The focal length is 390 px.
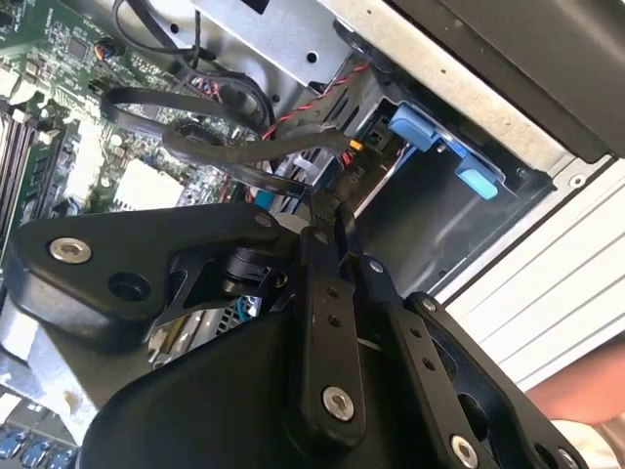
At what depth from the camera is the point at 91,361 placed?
0.07 metres

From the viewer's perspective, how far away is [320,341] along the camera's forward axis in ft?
0.25

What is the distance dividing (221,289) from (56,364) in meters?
0.04

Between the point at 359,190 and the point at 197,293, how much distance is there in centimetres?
8.1

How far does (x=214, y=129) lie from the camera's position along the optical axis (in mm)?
282

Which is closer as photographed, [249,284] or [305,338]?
[305,338]

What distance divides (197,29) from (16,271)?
0.740 ft

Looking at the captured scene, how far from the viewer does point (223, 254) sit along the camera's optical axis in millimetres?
101

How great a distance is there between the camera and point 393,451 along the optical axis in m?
0.07

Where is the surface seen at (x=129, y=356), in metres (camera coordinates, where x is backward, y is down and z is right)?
(-0.071, 0.023, -0.034)

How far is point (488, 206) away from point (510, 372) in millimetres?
332

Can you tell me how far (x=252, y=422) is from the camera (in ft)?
0.21

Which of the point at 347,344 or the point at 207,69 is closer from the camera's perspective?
the point at 347,344

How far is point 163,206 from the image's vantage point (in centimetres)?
31.5

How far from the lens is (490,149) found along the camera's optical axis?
144 mm

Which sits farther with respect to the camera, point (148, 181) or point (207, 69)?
point (148, 181)

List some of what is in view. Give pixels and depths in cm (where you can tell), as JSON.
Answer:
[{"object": "blue carrier", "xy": [416, 126], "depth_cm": 13.7}, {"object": "black cable", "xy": [210, 147]}]

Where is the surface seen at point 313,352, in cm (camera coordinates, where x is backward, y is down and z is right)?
(-7.2, 2.2, 0.0)
